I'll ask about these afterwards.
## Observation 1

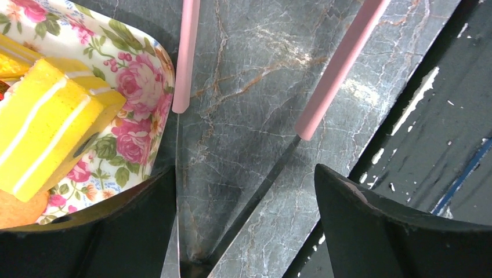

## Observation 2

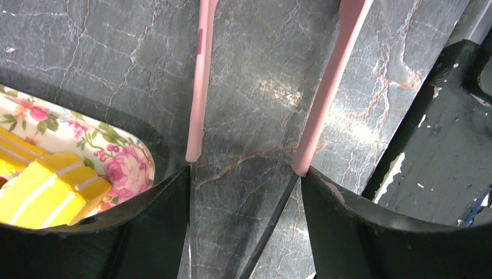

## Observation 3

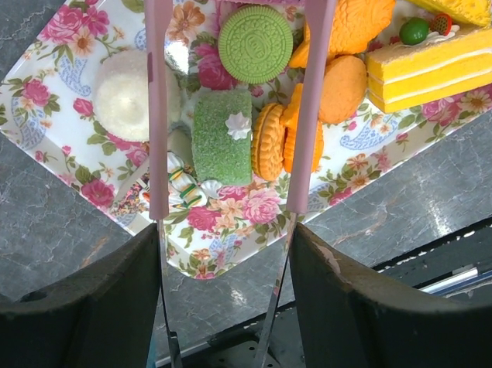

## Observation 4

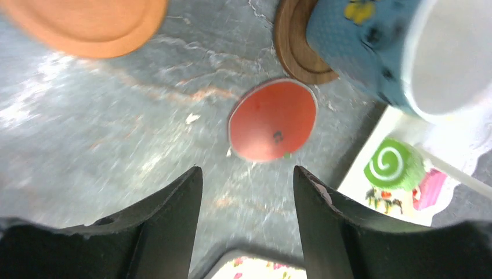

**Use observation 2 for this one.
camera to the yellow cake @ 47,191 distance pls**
~12.1 cm

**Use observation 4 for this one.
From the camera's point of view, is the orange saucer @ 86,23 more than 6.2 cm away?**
Yes

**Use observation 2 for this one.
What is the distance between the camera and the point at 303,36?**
~14.7 cm

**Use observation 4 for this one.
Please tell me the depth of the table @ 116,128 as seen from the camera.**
~18.1 cm

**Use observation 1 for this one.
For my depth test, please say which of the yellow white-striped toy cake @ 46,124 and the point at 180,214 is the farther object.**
The point at 180,214

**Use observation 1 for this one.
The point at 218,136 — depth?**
~14.9 cm

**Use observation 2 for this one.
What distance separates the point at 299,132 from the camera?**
~15.3 cm

